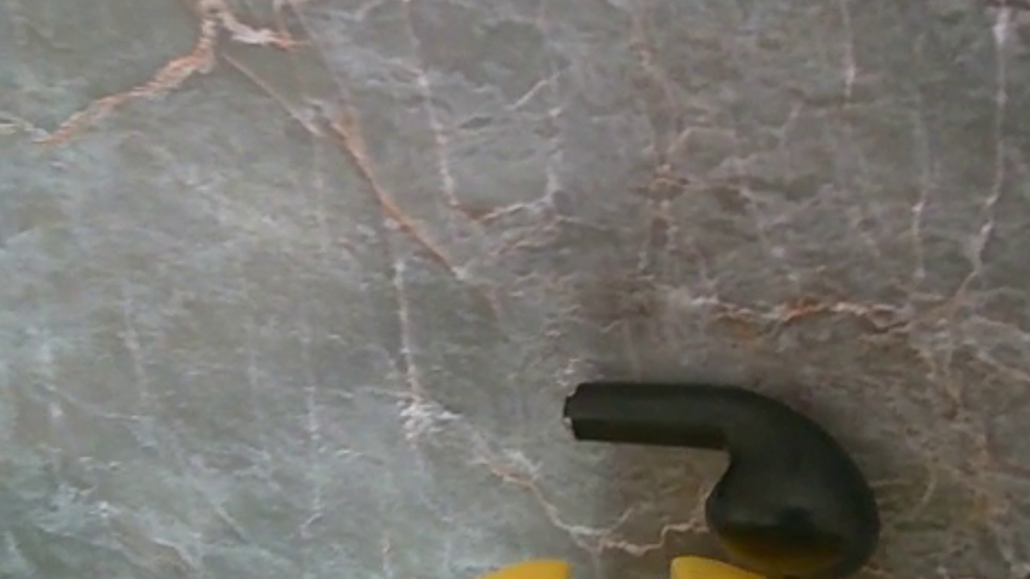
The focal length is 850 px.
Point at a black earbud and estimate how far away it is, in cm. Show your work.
Location: (752, 466)
Endpoints: (629, 381), (867, 557)
Apparent span = √((867 − 629)² + (557 − 381)²) = 296 px
Physical span ≈ 2.8 cm
Depth = focal length × physical span ÷ apparent span = 850 × 2.8 ÷ 296 = 8.0 cm
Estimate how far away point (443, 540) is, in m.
0.108
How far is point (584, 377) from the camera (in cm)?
9.3
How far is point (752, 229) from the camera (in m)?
0.081
